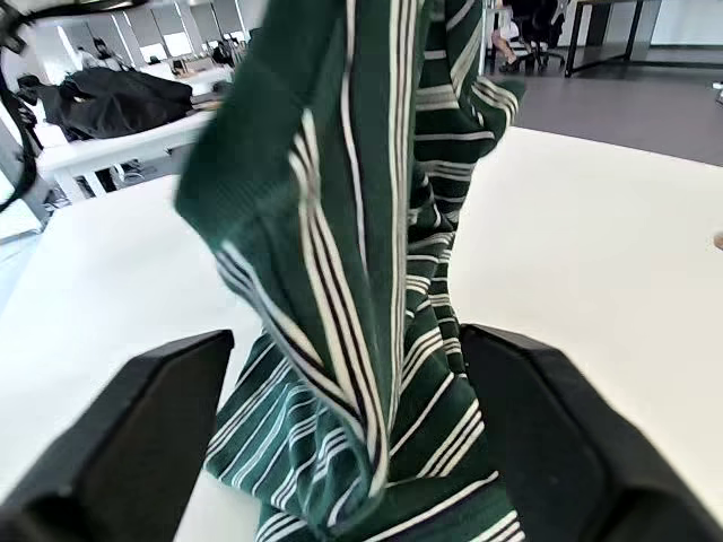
(1) Quick one: point (691, 273) or point (18, 339), which is farther out from the camera?
Solution: Point (18, 339)
(2) Point (261, 400) and point (541, 480): which is further from the camera?
Solution: Point (261, 400)
(3) 10 centimeters — is point (16, 411) closer than that to the camera? Write 1 for yes and 0 for no.
Solution: 0
(4) What distance separates point (18, 339) from point (691, 273)?
Solution: Approx. 60.4 centimeters
(5) Work out how far point (155, 472) is from the camera's viewpoint.
Solution: Approx. 6.4 centimeters
(6) the depth at point (357, 141)?
Solution: Approx. 9.1 centimeters
